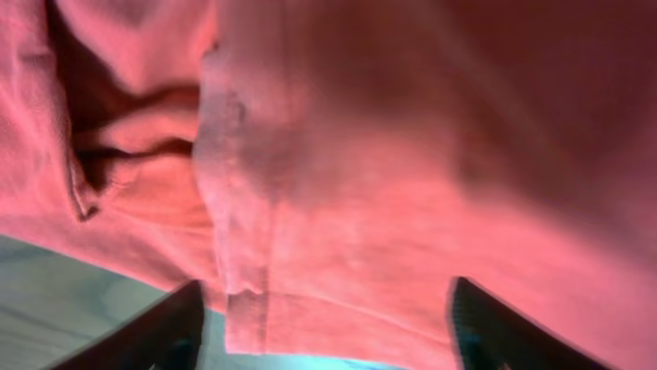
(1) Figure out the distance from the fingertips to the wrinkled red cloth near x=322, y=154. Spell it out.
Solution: Five centimetres.
